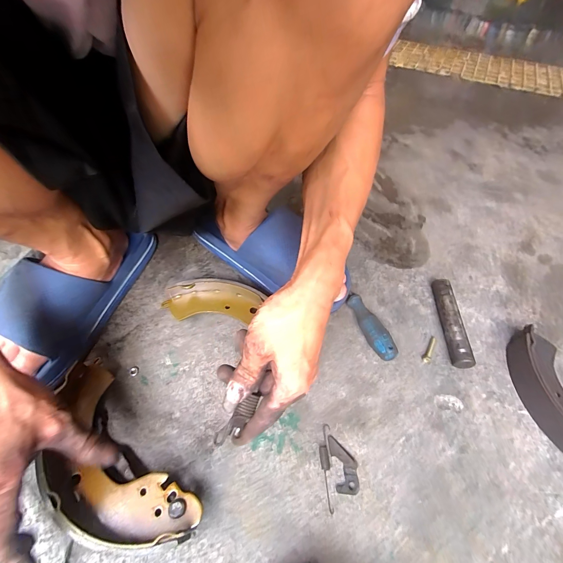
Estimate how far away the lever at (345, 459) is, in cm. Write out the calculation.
Endpoints: (331, 434), (341, 494)
Real size ≈ 6.2 cm
Size in pixels = √((341 - 331)² + (494 - 434)²) = 61 px
Focal length ≈ 290 px
Distance from the camera = focal length · real size / size in pixels = 290 · 6.2 / 61 = 29.5 cm
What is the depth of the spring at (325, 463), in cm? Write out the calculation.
Endpoints: (326, 423), (330, 515)
Real size ≈ 9.5 cm
Size in pixels = √((330 - 326)² + (515 - 423)²) = 92 px
Distance from the camera = focal length · real size / size in pixels = 290 · 9.5 / 92 = 29.9 cm
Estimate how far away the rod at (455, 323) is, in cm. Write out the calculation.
Endpoints: (438, 279), (464, 368)
Real size ≈ 12.7 cm
Size in pixels = √((464 - 438)² + (368 - 279)²) = 93 px
Distance from the camera = focal length · real size / size in pixels = 290 · 12.7 / 93 = 39.6 cm
